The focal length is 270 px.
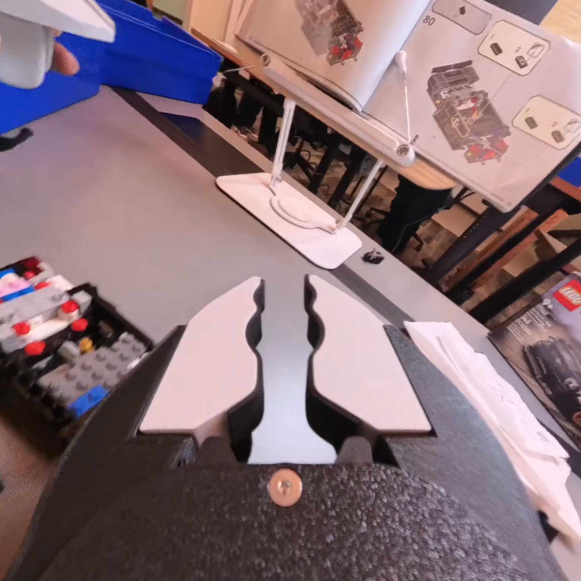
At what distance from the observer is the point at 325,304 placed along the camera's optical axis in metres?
0.106

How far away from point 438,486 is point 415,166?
32.3 centimetres

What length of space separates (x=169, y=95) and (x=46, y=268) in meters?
0.571

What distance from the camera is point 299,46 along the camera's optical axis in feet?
0.977

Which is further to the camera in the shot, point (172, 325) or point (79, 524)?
point (172, 325)

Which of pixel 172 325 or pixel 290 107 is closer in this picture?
pixel 172 325

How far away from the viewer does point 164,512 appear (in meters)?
0.045

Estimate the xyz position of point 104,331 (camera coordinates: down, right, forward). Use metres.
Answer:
(0.027, -0.120, 0.173)

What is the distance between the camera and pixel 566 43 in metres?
0.242

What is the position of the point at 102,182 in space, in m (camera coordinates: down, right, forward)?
(-0.118, -0.205, 0.295)

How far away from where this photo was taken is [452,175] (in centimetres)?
28.7

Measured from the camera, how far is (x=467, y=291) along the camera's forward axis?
1805 mm

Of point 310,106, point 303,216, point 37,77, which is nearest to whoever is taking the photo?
point 37,77

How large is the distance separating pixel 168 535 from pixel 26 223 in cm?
27.7

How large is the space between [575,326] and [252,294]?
43.7cm

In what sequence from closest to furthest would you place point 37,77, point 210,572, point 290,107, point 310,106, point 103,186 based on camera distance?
point 210,572 → point 37,77 → point 103,186 → point 310,106 → point 290,107

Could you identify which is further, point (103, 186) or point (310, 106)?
point (310, 106)

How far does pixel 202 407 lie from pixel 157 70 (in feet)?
2.236

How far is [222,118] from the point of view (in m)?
2.317

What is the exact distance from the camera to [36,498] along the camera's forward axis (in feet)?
0.391

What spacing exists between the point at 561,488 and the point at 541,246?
1760 mm

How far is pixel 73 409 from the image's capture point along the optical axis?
127 millimetres

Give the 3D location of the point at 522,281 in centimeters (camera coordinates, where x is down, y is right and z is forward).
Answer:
(-3.9, 102.7, 122.5)
